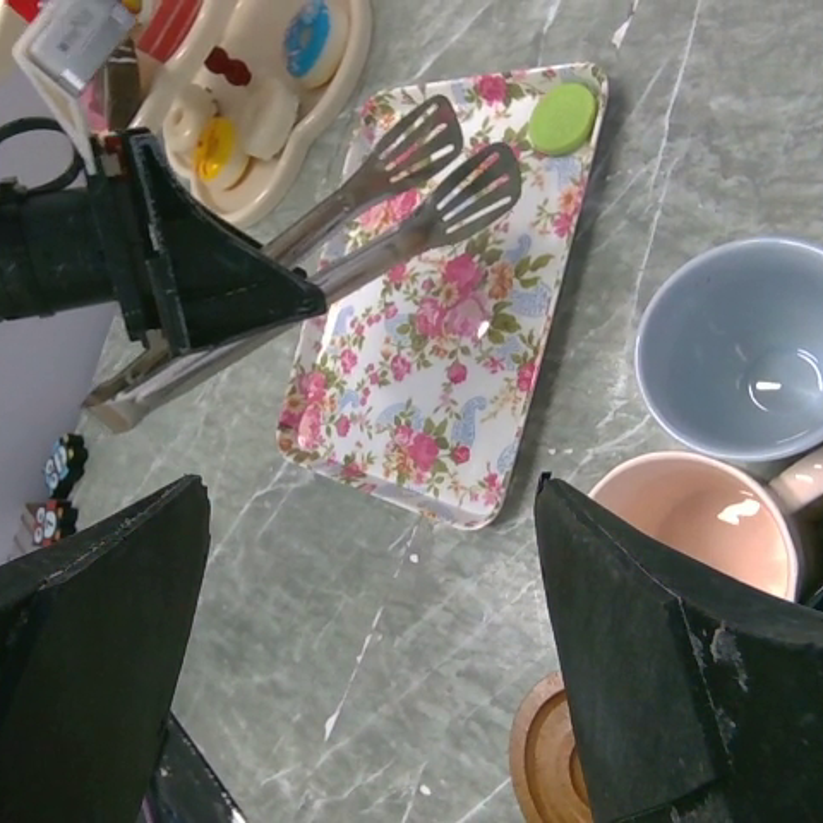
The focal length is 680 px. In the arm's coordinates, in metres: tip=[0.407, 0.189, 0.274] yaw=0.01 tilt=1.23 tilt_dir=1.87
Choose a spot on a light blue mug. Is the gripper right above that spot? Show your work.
Light blue mug: at (765, 338)
Going straight down, the gripper lands at: (706, 541)
Offset right in the picture ≈ 0.045 m
Offset up in the picture ≈ 0.086 m
Picture right, in the arm's axes = (cos(yaw), sin(yaw)) = (cos(0.01), sin(0.01)) = (1.000, 0.010)
Picture up, in the arm's axes = (-sin(yaw), cos(yaw)) = (-0.010, 1.000)
Move = offset right × picture right + offset up × picture up = 0.045 × (1.000, 0.010) + 0.086 × (-0.010, 1.000) = (0.044, 0.086) m
Target = tip + move = (0.407, 0.189) + (0.044, 0.086) = (0.451, 0.275) m
Length of the move = √(0.044² + 0.086²) = 0.097 m
Lined up (within 0.02 m)? 0.097 ≥ 0.02, so no
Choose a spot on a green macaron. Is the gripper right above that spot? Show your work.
Green macaron: at (563, 119)
Going straight down, the gripper lands at: (706, 541)
Offset right in the picture ≈ -0.053 m
Offset up in the picture ≈ 0.261 m
Picture right, in the arm's axes = (cos(yaw), sin(yaw)) = (cos(0.01), sin(0.01)) = (1.000, 0.010)
Picture up, in the arm's axes = (-sin(yaw), cos(yaw)) = (-0.010, 1.000)
Move = offset right × picture right + offset up × picture up = -0.053 × (1.000, 0.010) + 0.261 × (-0.010, 1.000) = (-0.056, 0.260) m
Target = tip + move = (0.407, 0.189) + (-0.056, 0.260) = (0.351, 0.449) m
Length of the move = √((-0.056)² + 0.260²) = 0.266 m
Lined up (within 0.02 m)? 0.266 ≥ 0.02, so no
